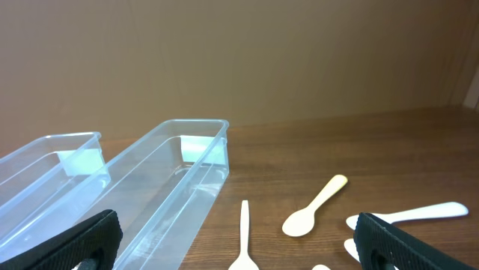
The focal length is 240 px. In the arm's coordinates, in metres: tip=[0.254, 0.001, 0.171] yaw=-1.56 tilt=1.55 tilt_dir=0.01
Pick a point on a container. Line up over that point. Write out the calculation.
Container: at (163, 178)
Where the gripper would land: below the picture
Offset right in the picture ~ -0.155 m
Offset up in the picture ~ 0.287 m
Picture right, in the arm's axes = (cos(yaw), sin(yaw)) = (cos(-1.56), sin(-1.56)) = (0.011, -1.000)
Picture up, in the arm's axes = (-sin(yaw), cos(yaw)) = (1.000, 0.011)
Move = offset right * picture right + offset up * picture up = -0.155 * (0.011, -1.000) + 0.287 * (1.000, 0.011) = (0.285, 0.158) m
New position = tip + move = (0.254, 0.001) + (0.285, 0.158) = (0.539, 0.159) m
Length of the move = sqrt(0.285**2 + 0.158**2) = 0.326 m
Lined up already (within 0.02 m)? 0.326 >= 0.02, so no
